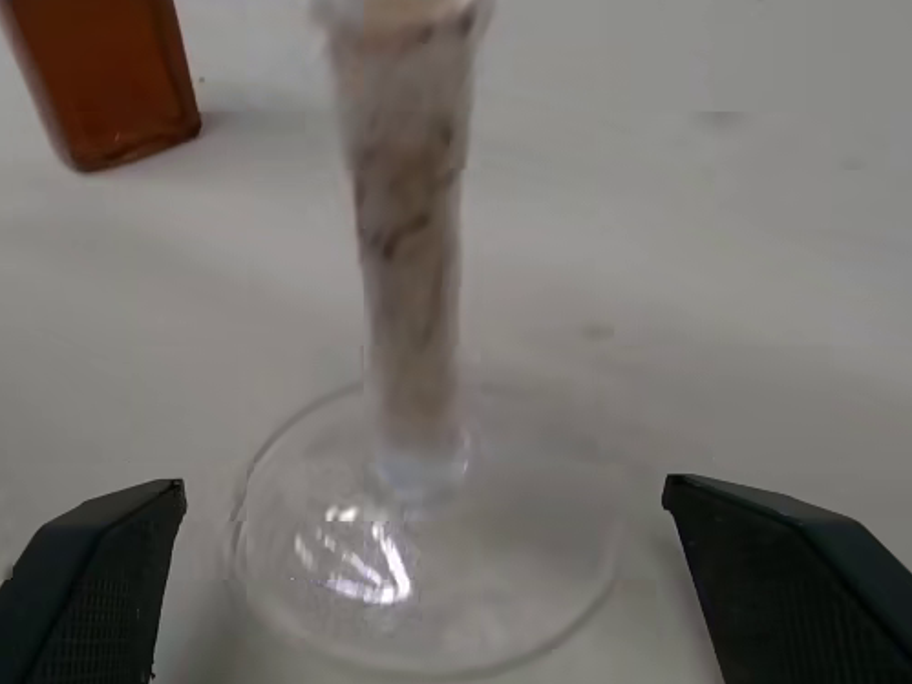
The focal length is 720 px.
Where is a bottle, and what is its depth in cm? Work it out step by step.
Position in the image: (101, 57)
Edge pixels: (29, 86), (183, 47)
Apparent span = √((183 − 29)² + (86 − 47)²) = 159 px
True span ≈ 5.3 cm
Depth = focal length × true span ÷ apparent span = 720 × 5.3 ÷ 159 = 24.0 cm
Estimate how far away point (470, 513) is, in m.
0.119
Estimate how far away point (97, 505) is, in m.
0.085
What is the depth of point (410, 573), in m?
0.113
